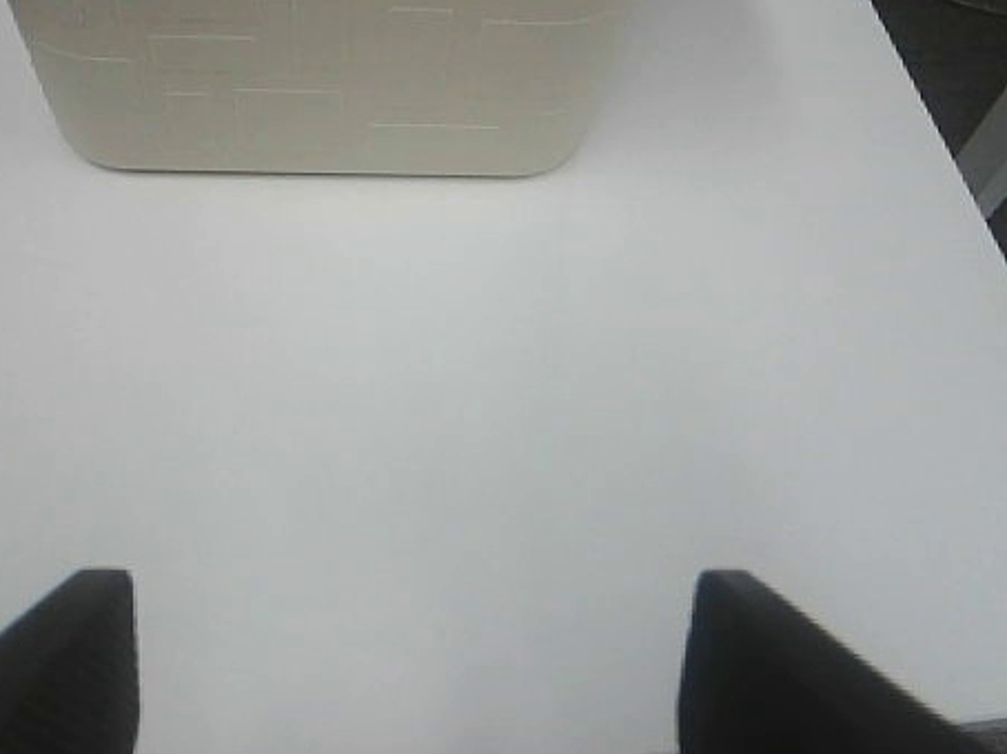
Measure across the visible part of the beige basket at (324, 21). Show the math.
Physical size ≈ 20.4 cm
Edges: (18, 21), (622, 21)
Size in the image = 622 − 18 = 604 px
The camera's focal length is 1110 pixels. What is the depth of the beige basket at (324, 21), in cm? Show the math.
Distance from the camera = focal length × physical size / size in the image = 1110 × 20.4 / 604 = 37.5 cm
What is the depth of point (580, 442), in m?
0.400
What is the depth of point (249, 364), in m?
0.409
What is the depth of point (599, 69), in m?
0.407
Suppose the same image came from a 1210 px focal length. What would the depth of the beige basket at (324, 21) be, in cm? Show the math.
Distance from the camera = focal length × physical size / size in the image = 1210 × 20.4 / 604 = 40.9 cm
